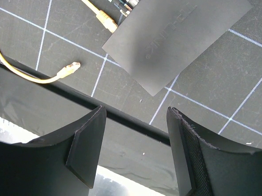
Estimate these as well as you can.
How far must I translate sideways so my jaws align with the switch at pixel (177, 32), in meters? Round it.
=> Roughly 0.05 meters right.
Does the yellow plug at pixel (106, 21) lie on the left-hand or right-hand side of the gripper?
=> Left, no doubt.
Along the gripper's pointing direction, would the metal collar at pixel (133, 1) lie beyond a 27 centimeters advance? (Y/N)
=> N.
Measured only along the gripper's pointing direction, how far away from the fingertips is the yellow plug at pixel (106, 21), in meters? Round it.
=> 0.13 meters forward.
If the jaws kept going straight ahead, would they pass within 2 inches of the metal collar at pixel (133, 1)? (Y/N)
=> Y.
